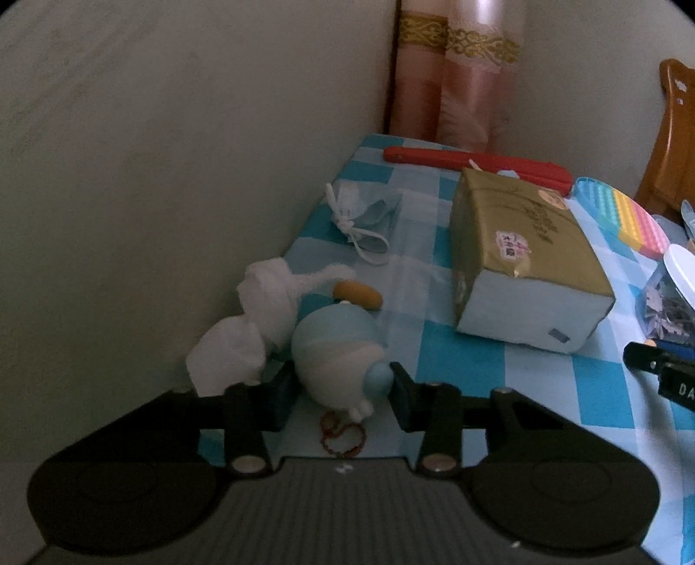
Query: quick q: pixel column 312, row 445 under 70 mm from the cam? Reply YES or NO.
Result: NO
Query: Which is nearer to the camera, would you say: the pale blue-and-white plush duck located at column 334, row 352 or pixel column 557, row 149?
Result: The pale blue-and-white plush duck located at column 334, row 352 is in front.
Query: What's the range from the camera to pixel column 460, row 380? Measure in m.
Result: It's roughly 0.166 m from the lens.
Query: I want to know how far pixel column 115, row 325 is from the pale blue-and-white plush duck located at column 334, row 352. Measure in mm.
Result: I get 82 mm.
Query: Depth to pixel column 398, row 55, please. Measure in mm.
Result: Depth: 455 mm.
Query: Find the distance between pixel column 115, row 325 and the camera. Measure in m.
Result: Close to 0.091 m.
